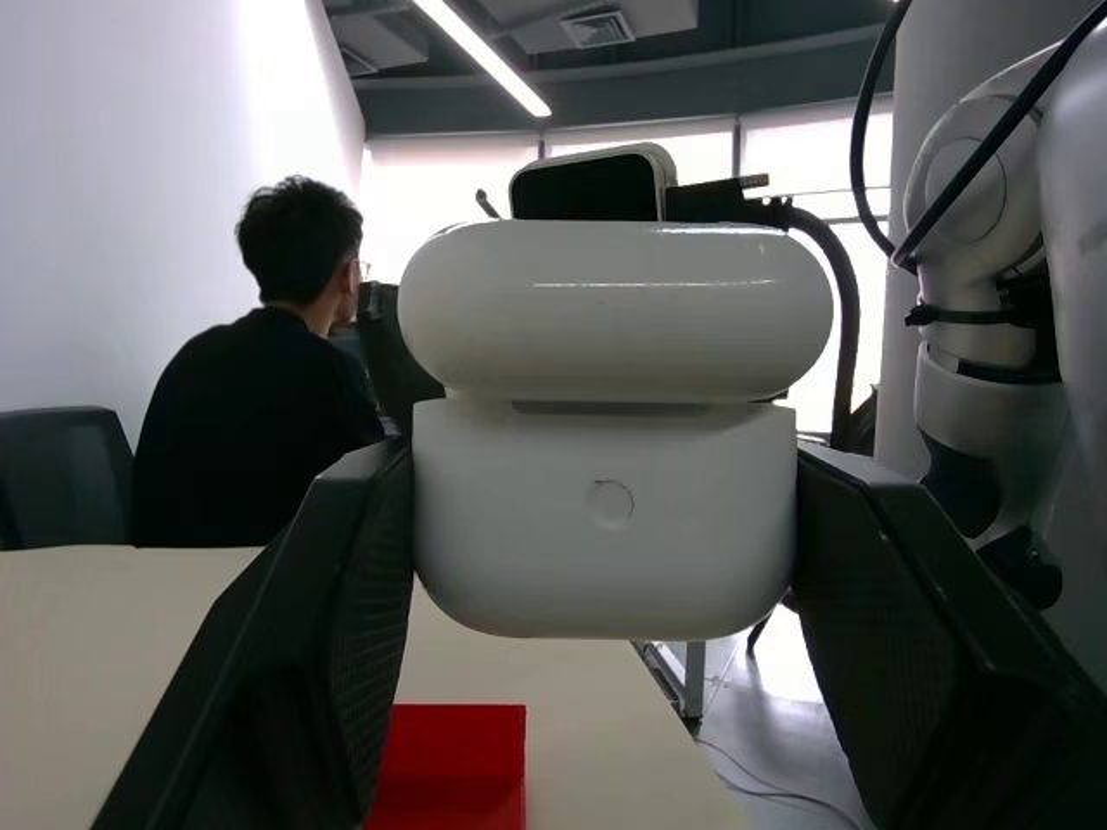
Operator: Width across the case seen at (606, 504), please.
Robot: About 4.9 cm
